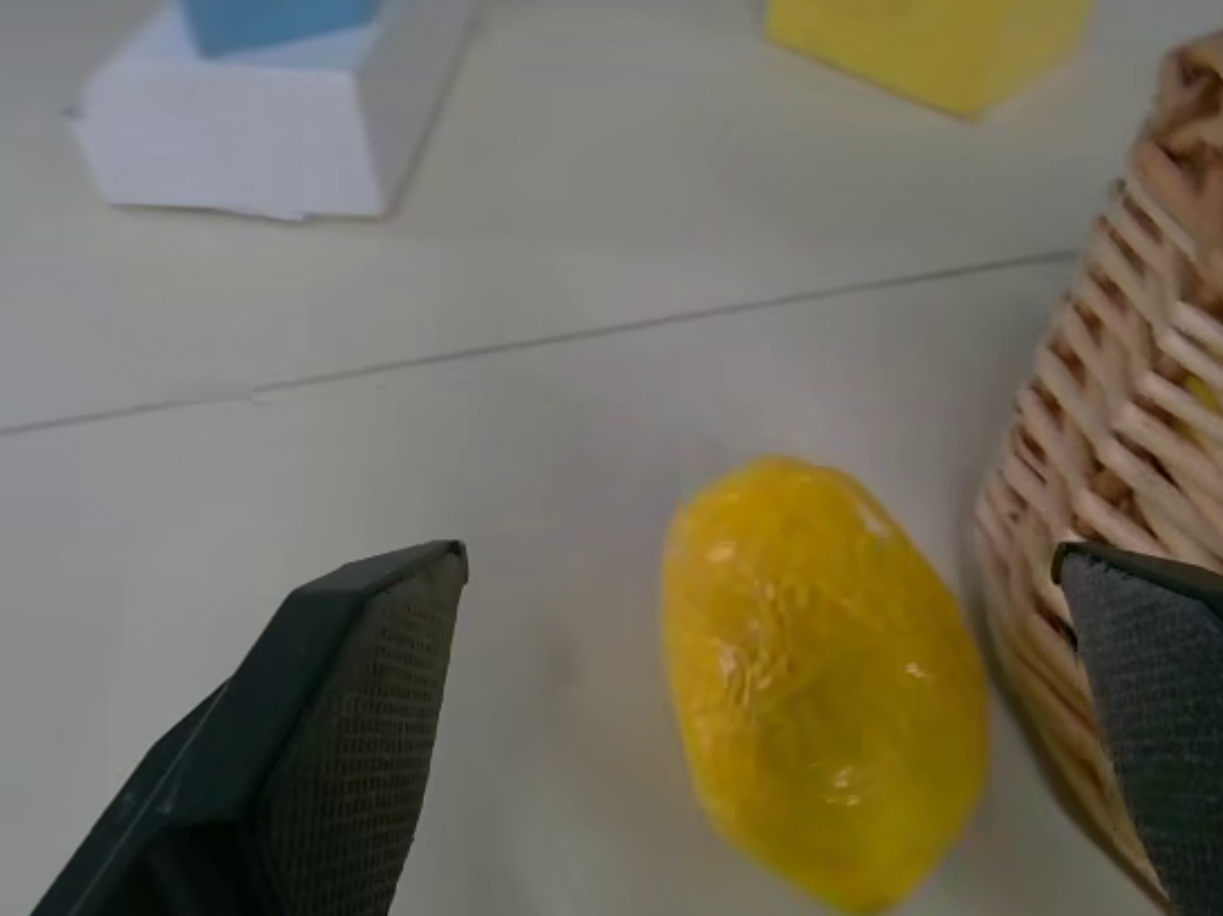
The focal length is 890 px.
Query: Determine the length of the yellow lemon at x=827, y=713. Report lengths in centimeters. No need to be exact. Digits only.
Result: 7
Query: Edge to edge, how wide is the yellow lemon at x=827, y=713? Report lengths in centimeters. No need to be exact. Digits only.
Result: 5
